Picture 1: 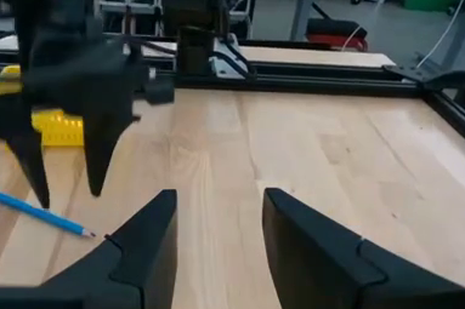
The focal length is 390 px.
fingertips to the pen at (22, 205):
Left by 6.4 inches / down by 5.3 inches / forward by 8.9 inches.
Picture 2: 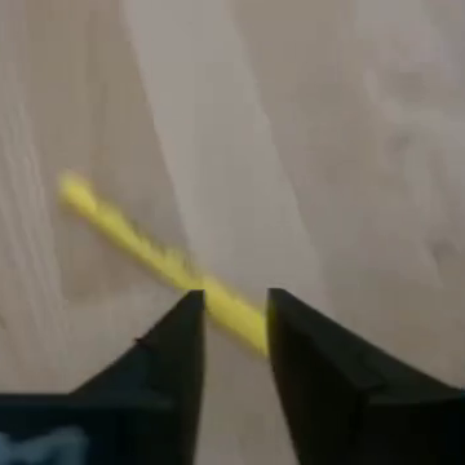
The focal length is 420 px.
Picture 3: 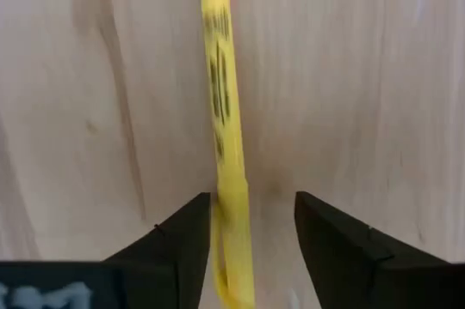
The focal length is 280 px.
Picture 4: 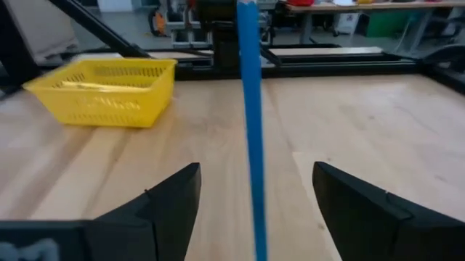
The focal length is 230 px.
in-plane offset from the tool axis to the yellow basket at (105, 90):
Left by 6.2 inches / up by 0.2 inches.
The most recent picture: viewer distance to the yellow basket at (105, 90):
10.4 inches.
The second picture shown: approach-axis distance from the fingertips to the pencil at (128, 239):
1.8 inches.
